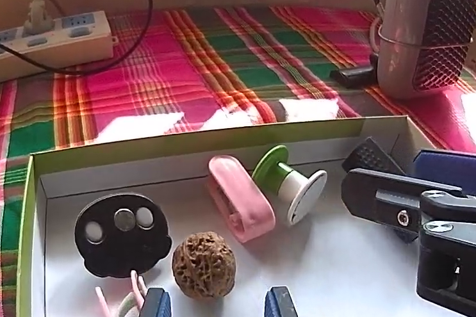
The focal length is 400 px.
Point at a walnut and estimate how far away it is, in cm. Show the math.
Pixel: (203, 262)
Endpoints: (204, 232), (204, 298)
Apparent size = 298 − 232 = 66 px
Actual size ≈ 2.9 cm
Distance = focal length × actual size / apparent size = 400 × 2.9 / 66 = 17.6 cm
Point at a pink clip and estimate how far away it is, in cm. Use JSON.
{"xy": [246, 210], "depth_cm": 19.6}
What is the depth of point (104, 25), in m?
0.343
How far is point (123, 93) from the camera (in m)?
0.303
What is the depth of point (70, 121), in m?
0.271
